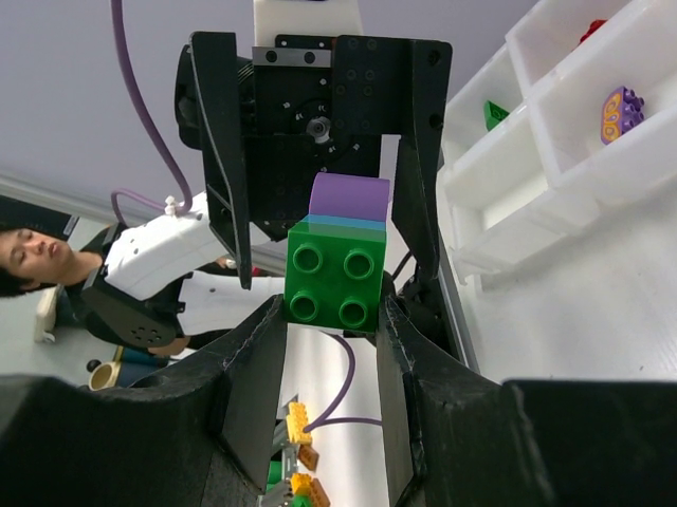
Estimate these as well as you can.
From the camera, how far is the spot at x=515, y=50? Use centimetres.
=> 46.2 centimetres.
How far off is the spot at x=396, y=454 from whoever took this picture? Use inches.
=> 3.2 inches.
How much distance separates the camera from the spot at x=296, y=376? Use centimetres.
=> 97.3 centimetres.
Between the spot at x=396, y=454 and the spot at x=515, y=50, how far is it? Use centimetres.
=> 49.9 centimetres.
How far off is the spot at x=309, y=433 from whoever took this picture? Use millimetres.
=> 823 millimetres.
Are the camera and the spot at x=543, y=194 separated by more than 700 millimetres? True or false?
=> False.
